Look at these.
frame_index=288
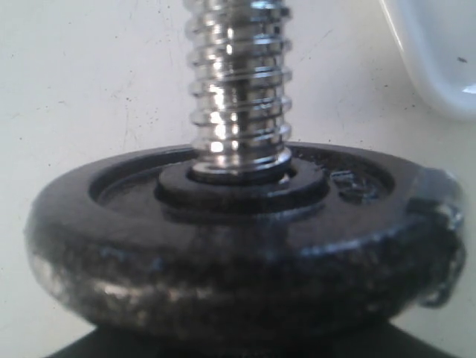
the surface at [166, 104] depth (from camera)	17 cm
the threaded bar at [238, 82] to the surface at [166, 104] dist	9 cm
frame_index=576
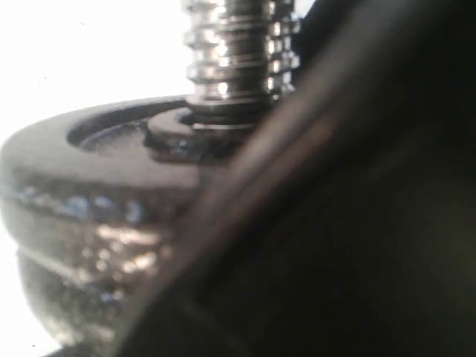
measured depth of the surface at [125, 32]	22 cm
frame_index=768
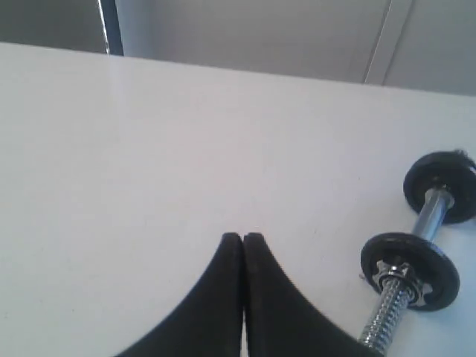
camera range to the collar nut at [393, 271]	35 cm
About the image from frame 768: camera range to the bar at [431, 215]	41 cm
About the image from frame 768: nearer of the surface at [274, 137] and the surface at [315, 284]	the surface at [315, 284]
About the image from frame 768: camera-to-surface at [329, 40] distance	113 cm
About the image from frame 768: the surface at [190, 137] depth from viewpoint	59 cm
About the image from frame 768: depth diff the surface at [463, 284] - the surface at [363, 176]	-14 cm
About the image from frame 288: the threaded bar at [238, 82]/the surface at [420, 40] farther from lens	the surface at [420, 40]
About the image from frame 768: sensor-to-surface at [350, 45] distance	113 cm
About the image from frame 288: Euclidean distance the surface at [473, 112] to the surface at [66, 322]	21 cm
